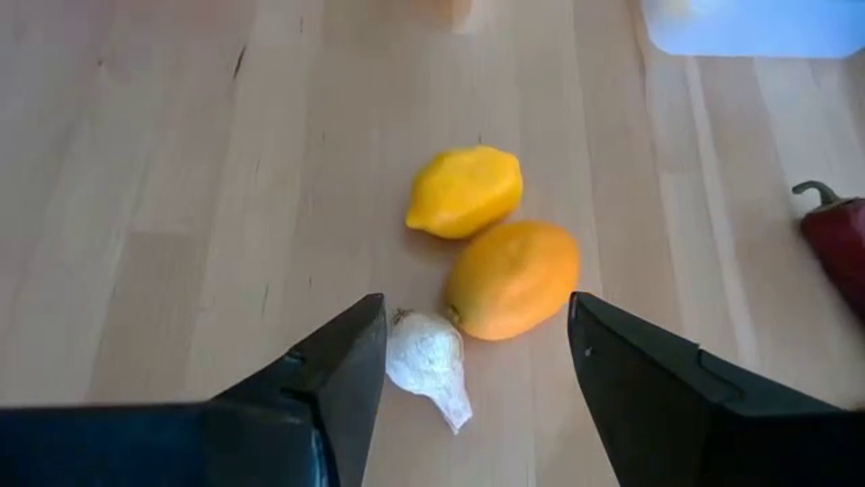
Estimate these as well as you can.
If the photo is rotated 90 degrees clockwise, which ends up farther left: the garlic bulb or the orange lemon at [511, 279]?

the garlic bulb

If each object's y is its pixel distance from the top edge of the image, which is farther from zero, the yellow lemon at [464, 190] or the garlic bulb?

the garlic bulb

